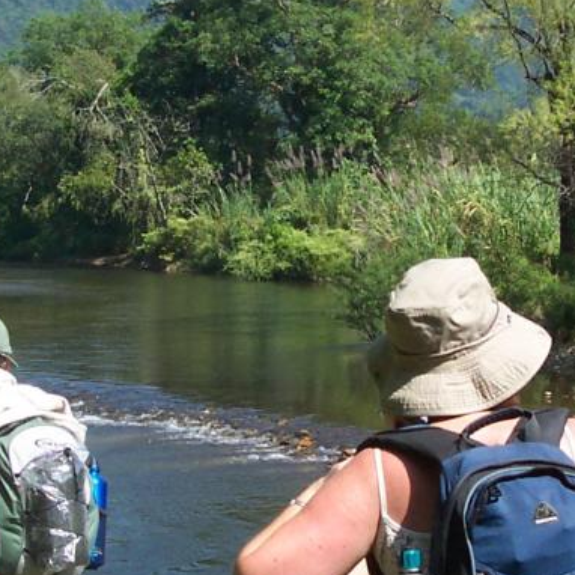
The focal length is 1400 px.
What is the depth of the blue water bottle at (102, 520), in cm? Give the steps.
Edges: (97, 461), (97, 569)
Real size ≈ 30.6 cm
Size in pixels = 569 - 461 = 108 px
Distance = focal length · real size / size in pixels = 1400 · 30.6 / 108 = 396.7 cm
